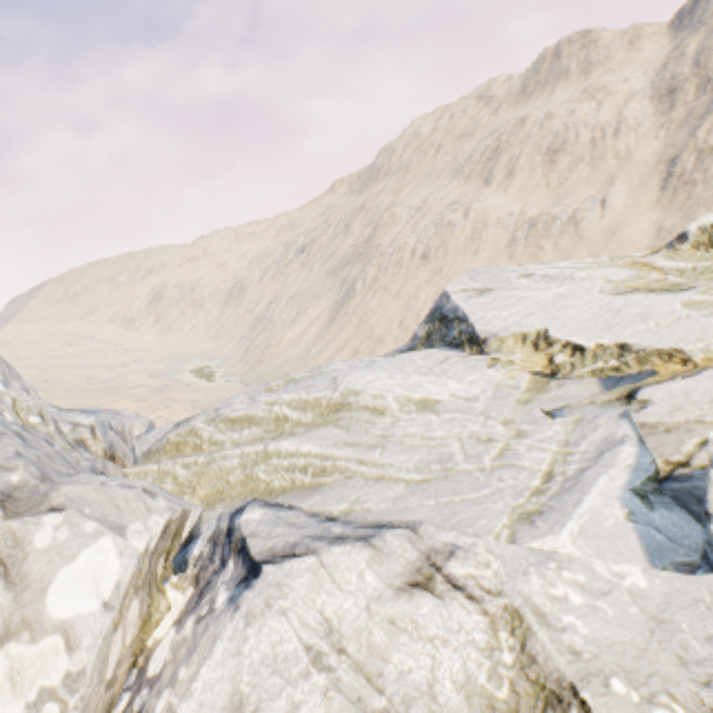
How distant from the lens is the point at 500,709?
6.12 m

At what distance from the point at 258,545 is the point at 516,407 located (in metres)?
7.82

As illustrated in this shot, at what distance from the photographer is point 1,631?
19.7 feet

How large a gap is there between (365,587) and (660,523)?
528 cm

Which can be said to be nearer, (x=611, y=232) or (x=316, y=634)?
(x=316, y=634)

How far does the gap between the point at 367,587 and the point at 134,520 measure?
2333mm

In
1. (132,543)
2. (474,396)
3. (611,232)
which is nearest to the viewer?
(132,543)

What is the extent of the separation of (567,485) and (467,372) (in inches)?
181

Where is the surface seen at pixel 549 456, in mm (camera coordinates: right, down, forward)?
(2740, 1345, 11818)

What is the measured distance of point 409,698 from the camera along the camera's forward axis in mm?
6093

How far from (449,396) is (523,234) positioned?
198 feet

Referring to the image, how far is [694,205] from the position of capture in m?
57.0

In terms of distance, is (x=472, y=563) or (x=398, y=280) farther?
(x=398, y=280)

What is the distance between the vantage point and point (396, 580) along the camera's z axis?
656 cm

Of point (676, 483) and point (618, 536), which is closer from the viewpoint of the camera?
point (618, 536)

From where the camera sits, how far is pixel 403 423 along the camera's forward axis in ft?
45.5

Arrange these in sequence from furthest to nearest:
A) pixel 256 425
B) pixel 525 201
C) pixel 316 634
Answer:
pixel 525 201 → pixel 256 425 → pixel 316 634

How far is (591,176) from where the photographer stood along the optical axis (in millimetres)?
73698

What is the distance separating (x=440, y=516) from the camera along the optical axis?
10.8m

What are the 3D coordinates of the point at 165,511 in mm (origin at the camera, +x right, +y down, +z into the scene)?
(-2032, 1577, 7615)

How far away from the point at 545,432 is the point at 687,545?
2.75 m

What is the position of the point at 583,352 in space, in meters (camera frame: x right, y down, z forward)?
(4.09, -0.24, 14.57)

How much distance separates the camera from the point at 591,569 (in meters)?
6.87
